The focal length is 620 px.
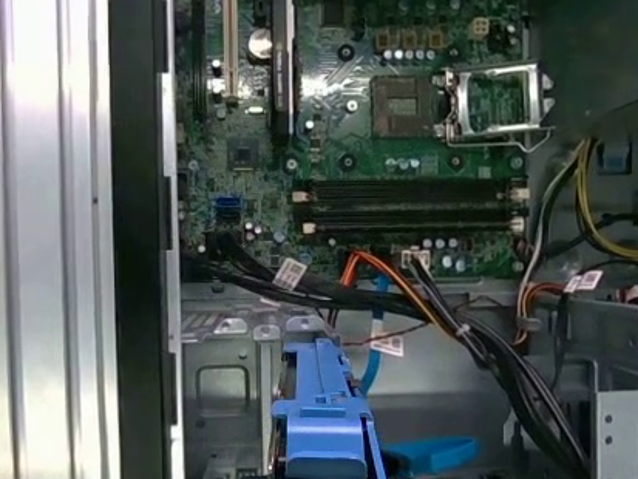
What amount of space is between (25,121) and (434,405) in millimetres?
354

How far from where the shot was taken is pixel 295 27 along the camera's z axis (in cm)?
35.5

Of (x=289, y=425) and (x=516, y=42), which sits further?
(x=516, y=42)

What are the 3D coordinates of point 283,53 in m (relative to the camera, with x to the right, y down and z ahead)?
(-0.020, -0.105, 0.351)

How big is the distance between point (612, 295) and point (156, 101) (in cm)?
33.8

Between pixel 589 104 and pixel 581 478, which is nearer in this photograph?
pixel 581 478

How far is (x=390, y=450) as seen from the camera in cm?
25.5

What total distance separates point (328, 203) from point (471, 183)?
0.330ft

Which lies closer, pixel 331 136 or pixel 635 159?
pixel 331 136

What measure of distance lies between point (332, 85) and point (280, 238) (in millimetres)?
111

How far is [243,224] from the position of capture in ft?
1.351

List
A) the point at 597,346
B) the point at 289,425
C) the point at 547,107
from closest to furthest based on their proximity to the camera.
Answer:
the point at 289,425, the point at 597,346, the point at 547,107

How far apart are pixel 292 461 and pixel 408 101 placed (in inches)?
13.42

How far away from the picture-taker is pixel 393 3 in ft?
1.412

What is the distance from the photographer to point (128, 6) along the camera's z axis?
25.7 cm

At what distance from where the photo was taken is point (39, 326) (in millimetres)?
416

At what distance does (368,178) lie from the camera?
423mm

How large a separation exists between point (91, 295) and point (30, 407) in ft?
0.295

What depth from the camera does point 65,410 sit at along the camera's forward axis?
0.416 m

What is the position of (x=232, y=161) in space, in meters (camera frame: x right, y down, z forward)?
(-0.059, -0.052, 0.414)

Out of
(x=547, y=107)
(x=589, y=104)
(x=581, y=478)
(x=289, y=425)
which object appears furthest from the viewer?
(x=547, y=107)

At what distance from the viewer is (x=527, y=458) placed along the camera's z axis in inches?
17.19

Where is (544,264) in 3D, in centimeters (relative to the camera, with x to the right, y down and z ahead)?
(15.9, 1.8, 44.1)
